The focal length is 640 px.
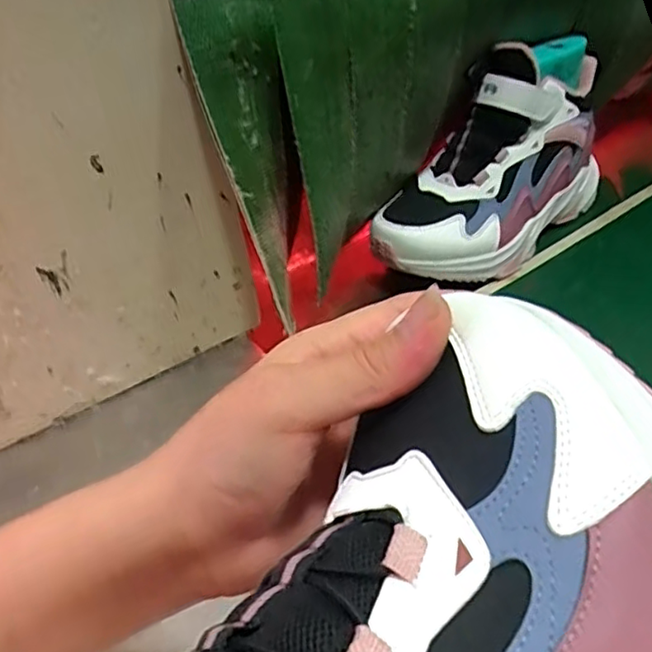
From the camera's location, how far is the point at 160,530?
0.20 meters

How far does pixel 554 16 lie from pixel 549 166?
118 mm

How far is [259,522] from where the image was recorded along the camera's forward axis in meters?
0.20

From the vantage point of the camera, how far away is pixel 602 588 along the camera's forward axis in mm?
137

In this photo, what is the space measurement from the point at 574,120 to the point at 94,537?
0.48 meters

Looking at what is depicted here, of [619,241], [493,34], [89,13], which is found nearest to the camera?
[89,13]

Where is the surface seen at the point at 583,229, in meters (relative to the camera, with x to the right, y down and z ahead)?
(0.224, -0.084, 0.559)

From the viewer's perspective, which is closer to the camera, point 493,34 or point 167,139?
point 167,139

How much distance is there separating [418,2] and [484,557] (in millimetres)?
360

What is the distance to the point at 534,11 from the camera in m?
0.49

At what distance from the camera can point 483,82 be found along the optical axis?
49.2 cm

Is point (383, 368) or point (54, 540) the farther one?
point (54, 540)

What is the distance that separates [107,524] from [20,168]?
190 mm

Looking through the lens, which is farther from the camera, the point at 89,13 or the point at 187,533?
the point at 89,13

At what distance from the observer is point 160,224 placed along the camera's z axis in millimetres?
365

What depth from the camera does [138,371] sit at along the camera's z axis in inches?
16.05

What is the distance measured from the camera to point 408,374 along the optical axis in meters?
0.19

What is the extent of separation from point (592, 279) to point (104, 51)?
37.1 centimetres

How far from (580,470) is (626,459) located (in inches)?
0.48

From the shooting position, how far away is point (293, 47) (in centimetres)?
35.7

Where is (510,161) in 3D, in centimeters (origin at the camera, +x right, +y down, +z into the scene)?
(14.4, -12.8, 49.8)

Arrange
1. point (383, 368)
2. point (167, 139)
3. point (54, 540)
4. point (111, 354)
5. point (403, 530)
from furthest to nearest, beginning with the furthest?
1. point (111, 354)
2. point (167, 139)
3. point (54, 540)
4. point (383, 368)
5. point (403, 530)

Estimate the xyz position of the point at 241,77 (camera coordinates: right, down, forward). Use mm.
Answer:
(-46, -135, 347)
